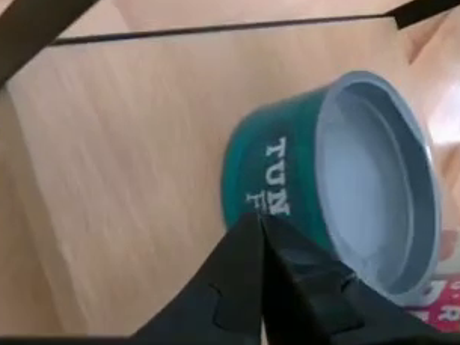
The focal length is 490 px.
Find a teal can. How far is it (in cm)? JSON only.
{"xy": [346, 118], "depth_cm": 14.5}
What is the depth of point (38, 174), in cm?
10.6
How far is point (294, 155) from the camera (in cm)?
12.4
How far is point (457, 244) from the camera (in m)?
0.200
